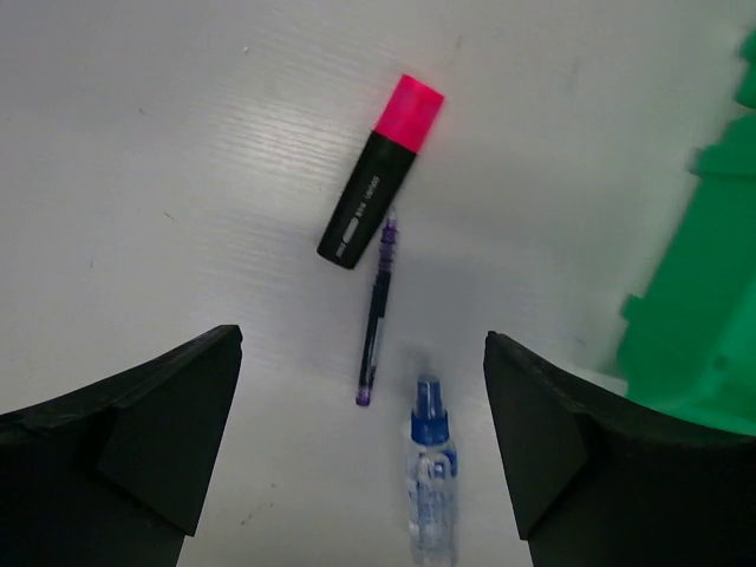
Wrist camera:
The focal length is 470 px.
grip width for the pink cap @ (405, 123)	2.4 cm
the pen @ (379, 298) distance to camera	26.7 cm
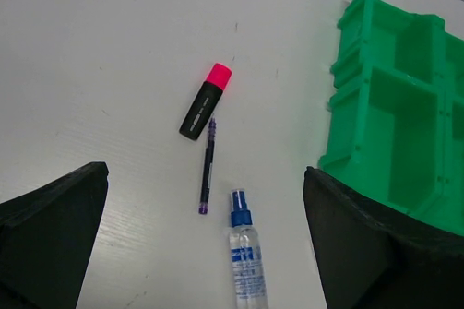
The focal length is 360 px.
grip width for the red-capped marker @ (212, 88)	2.7 cm
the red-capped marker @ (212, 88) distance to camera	44.0 cm
